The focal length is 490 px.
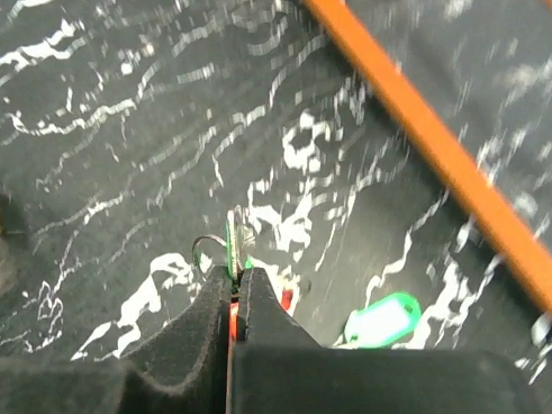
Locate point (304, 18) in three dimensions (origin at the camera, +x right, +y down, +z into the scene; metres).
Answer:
(0.021, -0.142, 0.373)

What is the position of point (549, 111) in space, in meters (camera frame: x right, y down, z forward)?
(0.196, -0.068, 0.355)

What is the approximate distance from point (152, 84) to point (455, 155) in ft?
0.676

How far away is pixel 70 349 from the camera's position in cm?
26.1

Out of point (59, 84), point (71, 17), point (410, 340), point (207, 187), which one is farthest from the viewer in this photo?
point (71, 17)

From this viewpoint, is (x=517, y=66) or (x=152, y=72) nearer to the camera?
(x=152, y=72)

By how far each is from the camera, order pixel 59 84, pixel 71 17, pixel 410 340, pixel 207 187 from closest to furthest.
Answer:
pixel 410 340, pixel 207 187, pixel 59 84, pixel 71 17

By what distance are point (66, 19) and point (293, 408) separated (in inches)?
15.21

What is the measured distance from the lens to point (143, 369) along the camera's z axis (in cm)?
7.0

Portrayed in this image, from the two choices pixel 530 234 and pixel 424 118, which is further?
pixel 424 118

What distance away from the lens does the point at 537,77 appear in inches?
14.44

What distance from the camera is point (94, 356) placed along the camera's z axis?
26.1cm

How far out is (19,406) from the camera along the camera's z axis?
3.1cm

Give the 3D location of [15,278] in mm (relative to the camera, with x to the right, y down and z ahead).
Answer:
(-150, 41, 274)

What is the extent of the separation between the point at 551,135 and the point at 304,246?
0.649 ft

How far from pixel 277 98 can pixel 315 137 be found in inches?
1.57

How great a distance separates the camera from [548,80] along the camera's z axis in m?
0.366

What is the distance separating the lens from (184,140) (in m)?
0.321

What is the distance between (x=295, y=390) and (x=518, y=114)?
37.1 centimetres

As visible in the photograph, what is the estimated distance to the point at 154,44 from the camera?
13.81 inches

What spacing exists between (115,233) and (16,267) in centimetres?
5.9

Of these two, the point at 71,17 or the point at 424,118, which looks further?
the point at 71,17

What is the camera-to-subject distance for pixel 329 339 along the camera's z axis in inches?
10.86
